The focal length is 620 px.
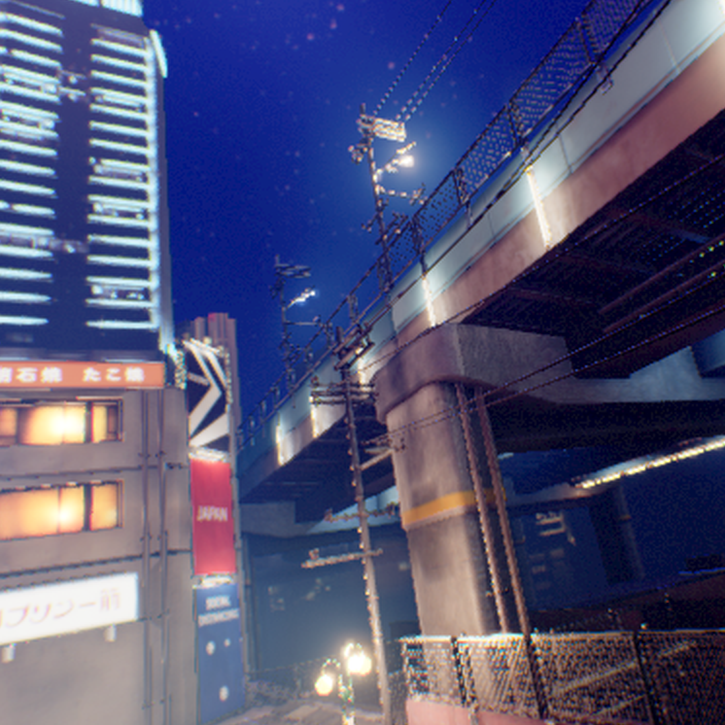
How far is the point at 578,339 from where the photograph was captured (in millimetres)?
16589

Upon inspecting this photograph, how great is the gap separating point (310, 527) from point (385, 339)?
2248cm

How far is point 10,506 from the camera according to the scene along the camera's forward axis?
22400 mm

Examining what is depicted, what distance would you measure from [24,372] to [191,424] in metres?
5.72

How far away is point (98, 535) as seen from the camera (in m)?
22.4

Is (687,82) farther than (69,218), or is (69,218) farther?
(69,218)

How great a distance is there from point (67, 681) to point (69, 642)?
1080 millimetres

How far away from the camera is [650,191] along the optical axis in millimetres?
11290

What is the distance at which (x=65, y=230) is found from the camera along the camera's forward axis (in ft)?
181

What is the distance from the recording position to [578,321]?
16589mm

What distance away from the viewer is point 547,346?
16.7 meters

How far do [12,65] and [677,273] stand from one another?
63431 mm

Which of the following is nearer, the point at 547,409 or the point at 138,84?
the point at 547,409

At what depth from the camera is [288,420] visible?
1148 inches

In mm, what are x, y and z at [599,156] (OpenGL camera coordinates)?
(4612, 3989, -11311)

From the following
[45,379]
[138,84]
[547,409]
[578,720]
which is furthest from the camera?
[138,84]

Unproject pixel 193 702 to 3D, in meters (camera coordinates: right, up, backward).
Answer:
(-5.29, -11.11, -21.86)

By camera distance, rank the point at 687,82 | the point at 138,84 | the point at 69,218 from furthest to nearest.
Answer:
the point at 138,84
the point at 69,218
the point at 687,82

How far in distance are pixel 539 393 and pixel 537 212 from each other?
17.2 ft

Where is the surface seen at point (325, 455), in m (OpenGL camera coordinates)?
(-1.47, -4.34, -30.12)

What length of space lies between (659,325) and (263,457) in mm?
23226

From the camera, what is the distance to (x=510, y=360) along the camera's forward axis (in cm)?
1603

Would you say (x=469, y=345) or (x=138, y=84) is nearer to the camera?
(x=469, y=345)
